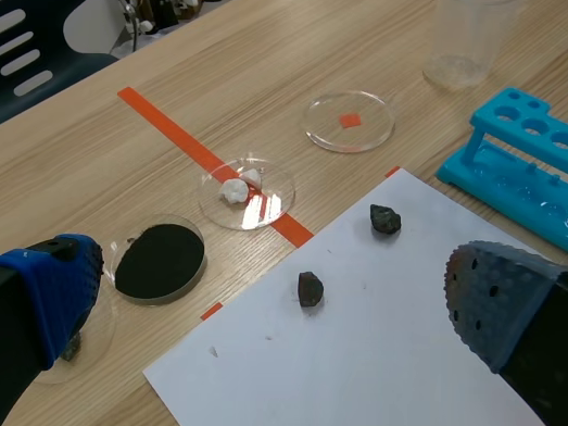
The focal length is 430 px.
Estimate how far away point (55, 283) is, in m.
0.098
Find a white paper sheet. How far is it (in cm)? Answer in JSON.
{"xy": [340, 418], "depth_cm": 28.5}
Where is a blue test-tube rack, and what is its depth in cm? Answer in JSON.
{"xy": [515, 161], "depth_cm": 37.3}
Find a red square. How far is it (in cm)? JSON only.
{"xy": [350, 121], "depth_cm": 44.6}
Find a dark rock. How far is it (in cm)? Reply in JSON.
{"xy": [311, 289], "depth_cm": 32.4}
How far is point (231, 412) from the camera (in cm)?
29.6
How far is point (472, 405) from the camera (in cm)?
28.0
